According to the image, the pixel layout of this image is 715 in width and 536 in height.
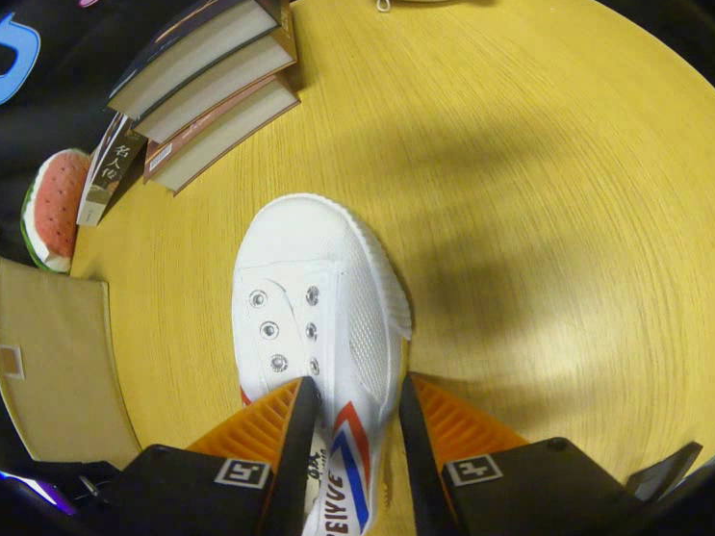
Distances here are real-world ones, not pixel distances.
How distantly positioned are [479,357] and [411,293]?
0.174ft

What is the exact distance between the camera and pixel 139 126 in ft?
0.689

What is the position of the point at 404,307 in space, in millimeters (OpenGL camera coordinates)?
(24, -23, -157)

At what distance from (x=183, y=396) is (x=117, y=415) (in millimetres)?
155

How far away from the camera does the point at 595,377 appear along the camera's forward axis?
11.6 centimetres

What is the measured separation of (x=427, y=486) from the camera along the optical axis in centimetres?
6.7

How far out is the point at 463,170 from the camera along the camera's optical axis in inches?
6.50

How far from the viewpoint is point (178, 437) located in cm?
22.9

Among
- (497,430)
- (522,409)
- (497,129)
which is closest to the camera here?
(497,430)

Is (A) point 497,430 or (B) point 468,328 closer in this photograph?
(A) point 497,430

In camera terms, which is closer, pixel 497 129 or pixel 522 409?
pixel 522 409

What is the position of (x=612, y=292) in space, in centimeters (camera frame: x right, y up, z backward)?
(12.7, -1.5, -12.0)

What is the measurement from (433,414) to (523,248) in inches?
3.95

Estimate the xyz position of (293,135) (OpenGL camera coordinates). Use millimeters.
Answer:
(-51, 120, -226)

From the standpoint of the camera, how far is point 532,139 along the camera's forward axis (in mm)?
150

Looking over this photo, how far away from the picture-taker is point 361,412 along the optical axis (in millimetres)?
129

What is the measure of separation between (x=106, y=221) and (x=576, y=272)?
56.5cm

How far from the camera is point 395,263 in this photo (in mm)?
173

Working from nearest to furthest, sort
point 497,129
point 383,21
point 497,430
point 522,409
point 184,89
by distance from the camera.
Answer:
1. point 497,430
2. point 522,409
3. point 497,129
4. point 184,89
5. point 383,21

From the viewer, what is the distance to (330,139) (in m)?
0.209

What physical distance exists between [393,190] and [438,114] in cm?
6.8

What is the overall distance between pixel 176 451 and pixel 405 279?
0.141 meters

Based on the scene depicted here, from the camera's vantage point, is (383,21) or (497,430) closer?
(497,430)
